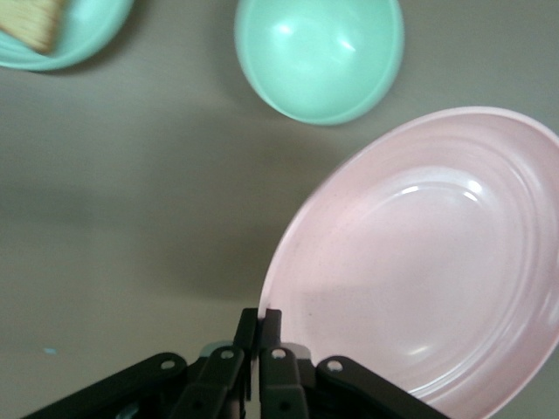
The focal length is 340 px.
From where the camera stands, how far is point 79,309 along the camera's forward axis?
0.377m

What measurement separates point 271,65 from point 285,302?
0.225m

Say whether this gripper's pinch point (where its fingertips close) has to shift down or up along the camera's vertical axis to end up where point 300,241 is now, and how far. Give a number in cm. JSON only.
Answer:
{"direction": "up", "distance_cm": 4.8}

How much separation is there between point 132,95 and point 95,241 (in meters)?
0.157

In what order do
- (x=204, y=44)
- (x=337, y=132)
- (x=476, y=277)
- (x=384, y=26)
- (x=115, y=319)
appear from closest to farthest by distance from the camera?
(x=476, y=277)
(x=384, y=26)
(x=204, y=44)
(x=337, y=132)
(x=115, y=319)

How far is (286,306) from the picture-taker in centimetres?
17.9

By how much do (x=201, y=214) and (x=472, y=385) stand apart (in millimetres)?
277

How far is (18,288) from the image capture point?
36.2 cm

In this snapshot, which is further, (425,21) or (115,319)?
(115,319)

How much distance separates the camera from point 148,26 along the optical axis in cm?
30.7

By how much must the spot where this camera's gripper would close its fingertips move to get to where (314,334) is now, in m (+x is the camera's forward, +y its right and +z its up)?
(0.025, 0.028, -0.006)

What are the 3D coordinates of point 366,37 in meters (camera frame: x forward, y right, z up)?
(0.308, 0.077, 0.161)

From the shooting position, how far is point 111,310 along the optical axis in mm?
381

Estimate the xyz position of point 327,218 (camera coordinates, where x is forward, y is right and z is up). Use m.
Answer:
(0.167, 0.022, -0.003)

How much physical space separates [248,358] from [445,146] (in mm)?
131

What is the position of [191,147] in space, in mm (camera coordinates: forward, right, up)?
(341, -91, 67)

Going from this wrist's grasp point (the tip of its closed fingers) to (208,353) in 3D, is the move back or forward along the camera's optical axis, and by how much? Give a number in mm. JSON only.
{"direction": "back", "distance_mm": 41}

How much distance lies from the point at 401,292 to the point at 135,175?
276 mm

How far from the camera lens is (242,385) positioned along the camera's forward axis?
117 mm

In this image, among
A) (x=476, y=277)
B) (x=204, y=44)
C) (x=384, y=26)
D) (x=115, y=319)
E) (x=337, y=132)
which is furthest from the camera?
(x=115, y=319)

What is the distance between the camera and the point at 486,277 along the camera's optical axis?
7.93 inches

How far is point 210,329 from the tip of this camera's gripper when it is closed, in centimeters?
26.0

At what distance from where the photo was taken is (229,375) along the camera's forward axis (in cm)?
10.4

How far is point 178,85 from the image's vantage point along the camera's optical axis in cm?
32.4

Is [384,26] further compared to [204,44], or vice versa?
[204,44]

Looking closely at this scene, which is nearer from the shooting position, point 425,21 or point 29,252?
point 425,21

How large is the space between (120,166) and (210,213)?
0.100 metres
